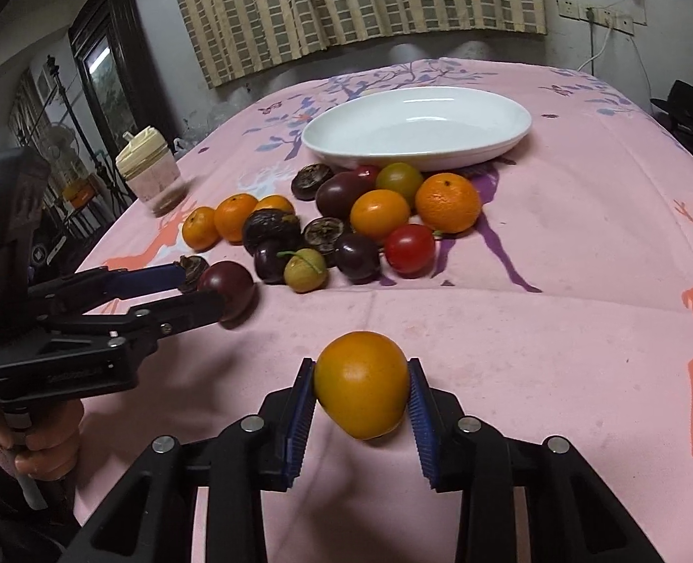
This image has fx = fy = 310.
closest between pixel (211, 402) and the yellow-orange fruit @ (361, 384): the yellow-orange fruit @ (361, 384)
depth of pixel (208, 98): 126 centimeters
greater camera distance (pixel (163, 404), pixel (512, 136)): pixel (512, 136)
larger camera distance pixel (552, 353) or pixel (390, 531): pixel (552, 353)
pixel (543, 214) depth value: 18 centimeters
